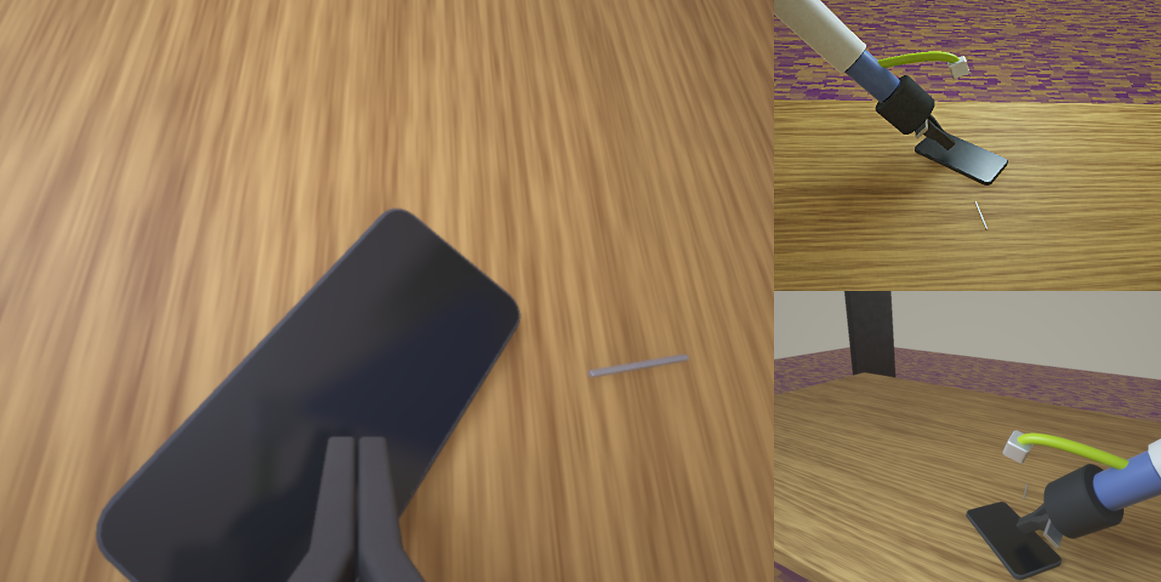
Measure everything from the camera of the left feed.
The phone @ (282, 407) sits 13 centimeters from the camera.
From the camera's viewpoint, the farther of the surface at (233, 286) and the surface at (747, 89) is the surface at (747, 89).
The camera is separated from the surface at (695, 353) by 20 centimeters.
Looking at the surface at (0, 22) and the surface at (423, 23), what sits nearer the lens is the surface at (0, 22).
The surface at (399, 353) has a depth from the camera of 15 centimeters.
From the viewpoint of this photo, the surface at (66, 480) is 12 centimeters away.
